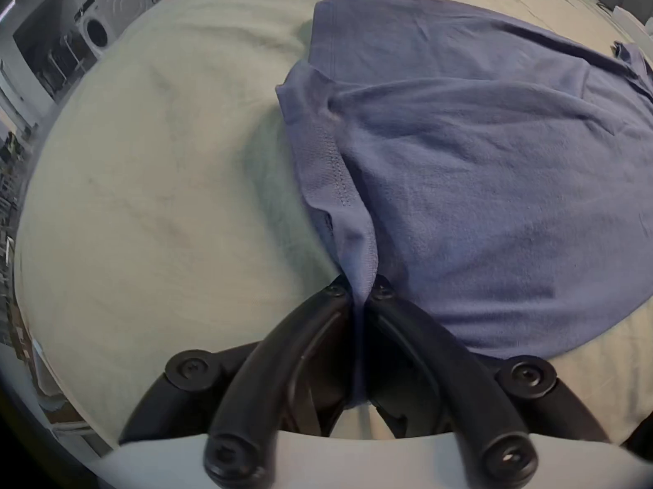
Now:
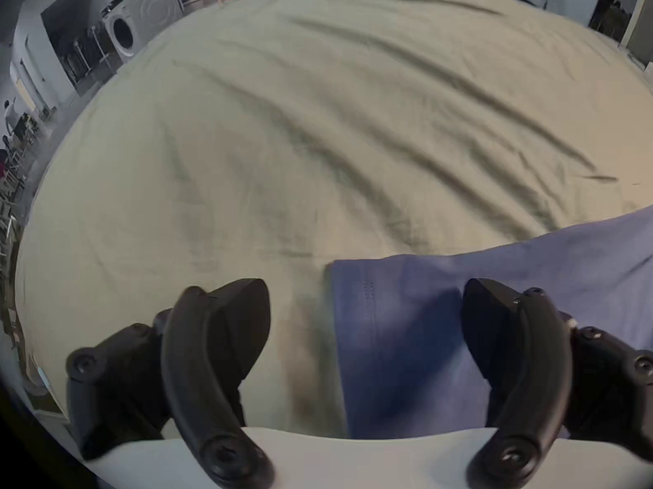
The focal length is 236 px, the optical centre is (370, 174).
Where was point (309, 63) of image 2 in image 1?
[272, 2]
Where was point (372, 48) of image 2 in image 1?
out of view
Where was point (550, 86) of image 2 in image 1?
[490, 3]
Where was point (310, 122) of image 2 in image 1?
[271, 33]
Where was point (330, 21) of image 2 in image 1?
out of view
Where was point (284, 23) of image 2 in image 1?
out of view
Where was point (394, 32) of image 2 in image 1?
out of view
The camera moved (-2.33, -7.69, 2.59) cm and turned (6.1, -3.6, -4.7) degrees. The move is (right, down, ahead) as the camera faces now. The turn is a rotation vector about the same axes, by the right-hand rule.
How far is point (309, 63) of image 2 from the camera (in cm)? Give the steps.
Same point in image 1: (272, 2)
Lens distortion: too large to triangulate
Depth by eye ≈ 22.2 cm
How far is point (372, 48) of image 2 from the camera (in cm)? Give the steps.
Same point in image 1: out of view, so can't triangulate
Depth by eye ≈ 23.4 cm
